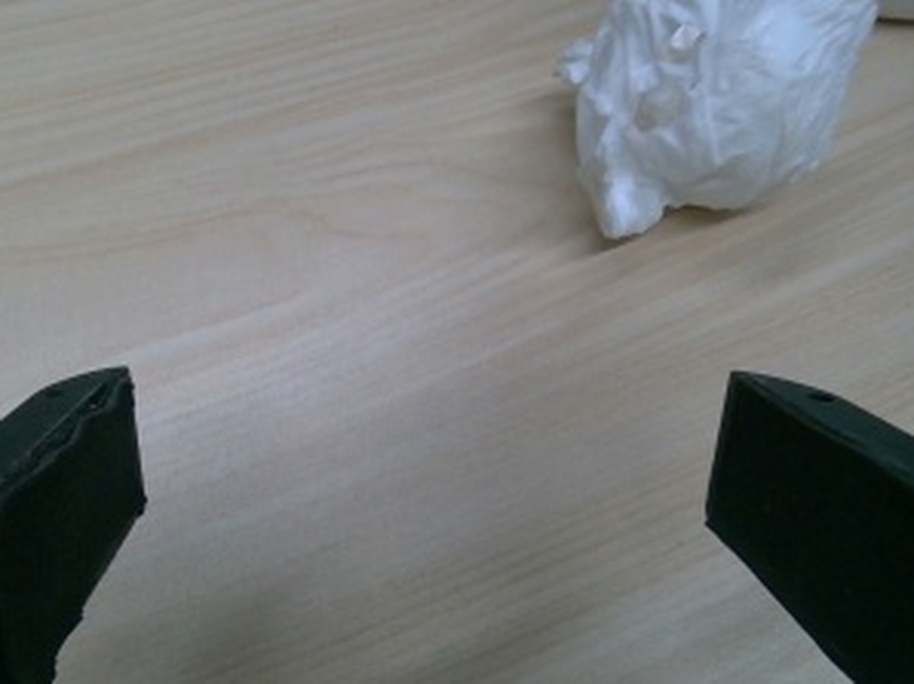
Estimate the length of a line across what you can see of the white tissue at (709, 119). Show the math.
Physical span ≈ 5.1 cm
Edges: (578, 119), (835, 119)
Span in pixels = 835 - 578 = 257 px
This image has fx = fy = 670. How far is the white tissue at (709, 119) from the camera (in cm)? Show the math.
Distance = focal length · physical span / span in pixels = 670 · 5.1 / 257 = 13.3 cm
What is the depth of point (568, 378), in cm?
14.2
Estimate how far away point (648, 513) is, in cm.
12.8
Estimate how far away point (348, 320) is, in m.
0.150
